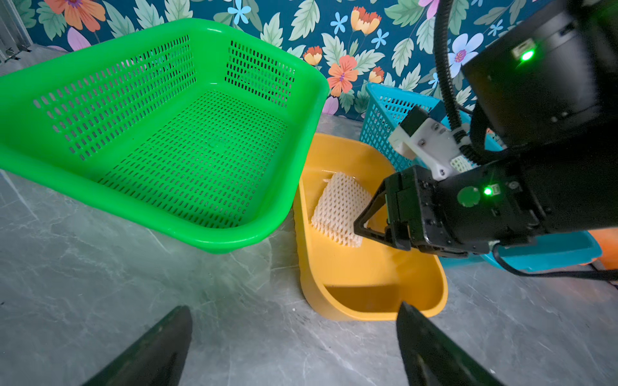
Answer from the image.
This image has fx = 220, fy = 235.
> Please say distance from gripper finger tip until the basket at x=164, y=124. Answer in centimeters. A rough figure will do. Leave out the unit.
36
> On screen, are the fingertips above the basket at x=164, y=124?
no
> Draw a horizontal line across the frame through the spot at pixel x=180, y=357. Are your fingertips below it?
no
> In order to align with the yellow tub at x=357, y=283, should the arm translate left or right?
right
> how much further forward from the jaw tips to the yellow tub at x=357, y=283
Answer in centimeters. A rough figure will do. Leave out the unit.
14
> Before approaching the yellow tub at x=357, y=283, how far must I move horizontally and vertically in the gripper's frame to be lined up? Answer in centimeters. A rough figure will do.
7 to the right / 13 down
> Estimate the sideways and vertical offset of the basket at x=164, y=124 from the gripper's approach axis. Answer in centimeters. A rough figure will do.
21 to the left / 3 up
